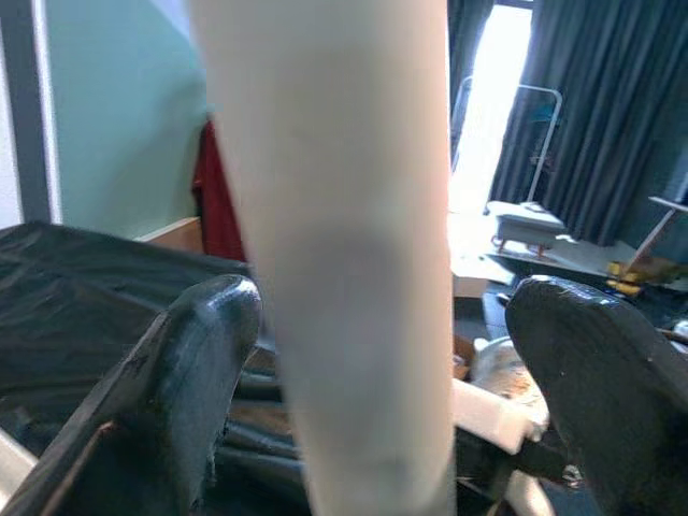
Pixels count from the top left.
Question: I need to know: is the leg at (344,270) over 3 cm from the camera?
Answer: Yes

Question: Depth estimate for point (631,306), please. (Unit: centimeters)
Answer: 7.6 cm

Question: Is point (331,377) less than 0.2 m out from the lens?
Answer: Yes

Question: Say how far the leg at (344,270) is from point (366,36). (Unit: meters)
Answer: 0.036 m

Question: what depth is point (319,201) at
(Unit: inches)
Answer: 2.8 in

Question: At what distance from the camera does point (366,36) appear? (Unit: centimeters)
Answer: 6.3 cm

